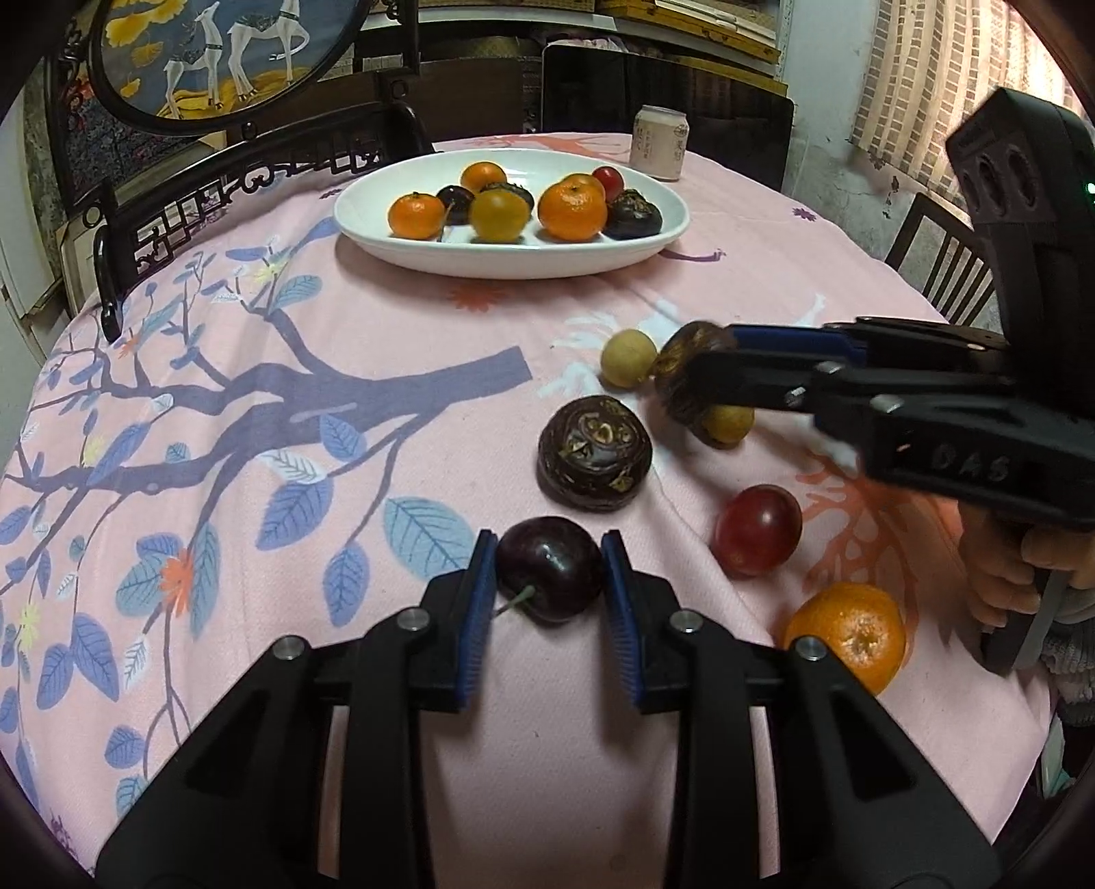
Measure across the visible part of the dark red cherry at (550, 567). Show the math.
True size ≈ 3.1 cm
Edges: (506, 530), (593, 604)
Size in the image = sqrt((593 - 506)^2 + (604 - 530)^2) = 114 px
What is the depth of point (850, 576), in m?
0.124
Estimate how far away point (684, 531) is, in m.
0.136
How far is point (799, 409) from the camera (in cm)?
10.3
